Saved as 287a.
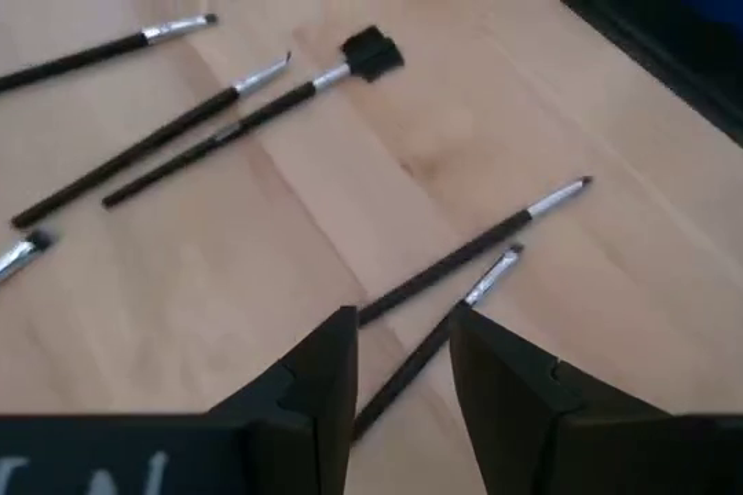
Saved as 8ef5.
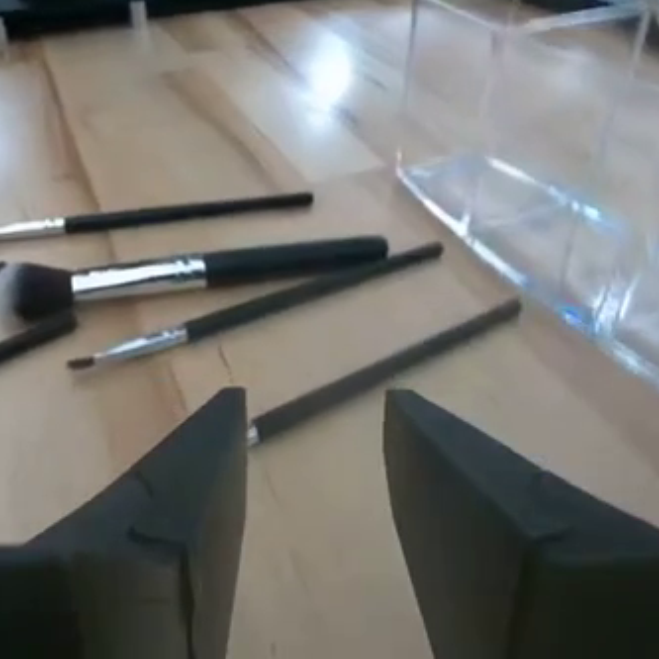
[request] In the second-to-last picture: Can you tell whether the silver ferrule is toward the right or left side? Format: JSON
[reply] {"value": "right"}
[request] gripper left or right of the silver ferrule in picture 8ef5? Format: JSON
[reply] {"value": "right"}
